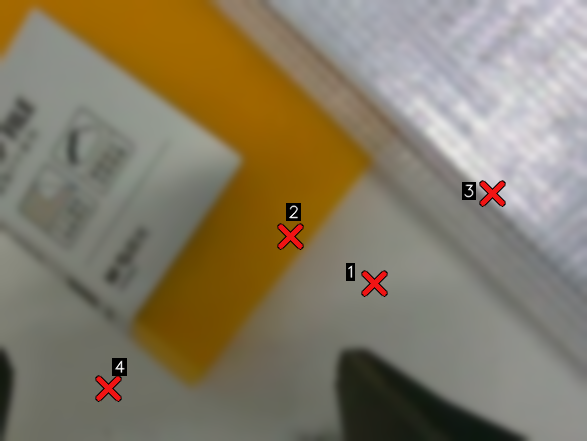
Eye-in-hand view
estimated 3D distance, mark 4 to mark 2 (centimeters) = 7.3
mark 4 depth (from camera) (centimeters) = 19.6
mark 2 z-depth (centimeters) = 17.7
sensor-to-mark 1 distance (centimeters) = 17.7
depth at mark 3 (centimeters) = 16.6
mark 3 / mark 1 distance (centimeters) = 3.5
